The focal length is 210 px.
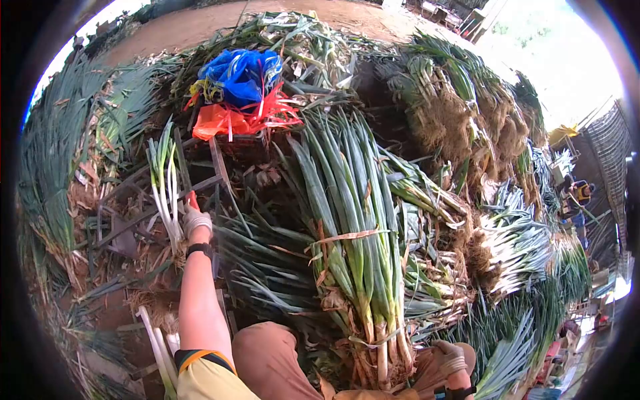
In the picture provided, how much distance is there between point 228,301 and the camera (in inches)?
28.47

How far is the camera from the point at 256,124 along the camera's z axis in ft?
2.293

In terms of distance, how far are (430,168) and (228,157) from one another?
1.066 metres

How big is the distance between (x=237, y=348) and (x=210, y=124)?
745 mm

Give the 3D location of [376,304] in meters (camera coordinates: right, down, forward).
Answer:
(0.134, 0.268, 0.504)

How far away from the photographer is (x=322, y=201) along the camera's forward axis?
600 mm

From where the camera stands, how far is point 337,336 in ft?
1.874

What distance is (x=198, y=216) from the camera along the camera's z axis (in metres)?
0.438

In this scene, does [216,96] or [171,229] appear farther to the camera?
[216,96]

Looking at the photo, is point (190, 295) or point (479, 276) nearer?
point (190, 295)

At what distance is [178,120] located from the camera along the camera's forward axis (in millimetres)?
1013

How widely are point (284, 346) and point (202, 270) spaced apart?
23.1 cm

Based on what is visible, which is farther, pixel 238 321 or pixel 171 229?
pixel 238 321

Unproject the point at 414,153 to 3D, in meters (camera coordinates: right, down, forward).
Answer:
(0.513, -0.308, 1.103)

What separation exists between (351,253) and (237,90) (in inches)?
28.61

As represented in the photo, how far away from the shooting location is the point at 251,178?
91.1cm

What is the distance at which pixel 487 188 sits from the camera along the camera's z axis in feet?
4.092

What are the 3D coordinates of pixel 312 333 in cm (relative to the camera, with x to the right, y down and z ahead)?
(-4.8, 41.4, 57.7)

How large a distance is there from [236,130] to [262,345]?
722mm

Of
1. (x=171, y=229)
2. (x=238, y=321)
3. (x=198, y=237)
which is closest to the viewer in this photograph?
(x=198, y=237)

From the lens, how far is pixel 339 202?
1.980ft

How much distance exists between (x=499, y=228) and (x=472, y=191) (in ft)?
1.060

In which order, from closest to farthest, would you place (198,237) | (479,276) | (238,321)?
(198,237) < (238,321) < (479,276)
